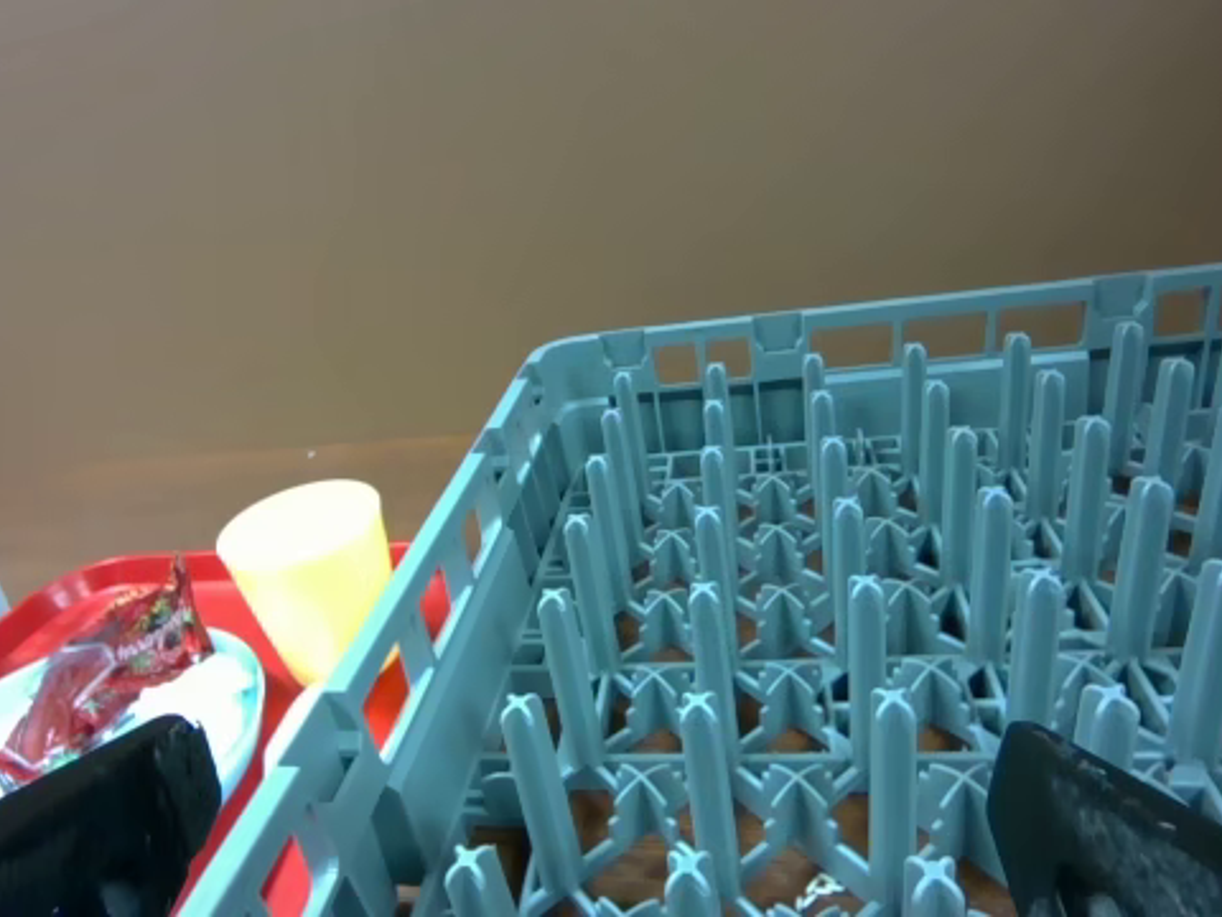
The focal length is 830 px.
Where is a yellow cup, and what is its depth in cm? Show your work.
Pixel: (306, 538)
Endpoints: (255, 611), (386, 532)
Size in pixels = √((386 − 255)² + (611 − 532)²) = 153 px
Physical size ≈ 6.8 cm
Depth = focal length × physical size / size in pixels = 830 × 6.8 / 153 = 36.9 cm
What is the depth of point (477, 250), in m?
0.620
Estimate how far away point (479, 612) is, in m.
0.350
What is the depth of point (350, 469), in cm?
66.4
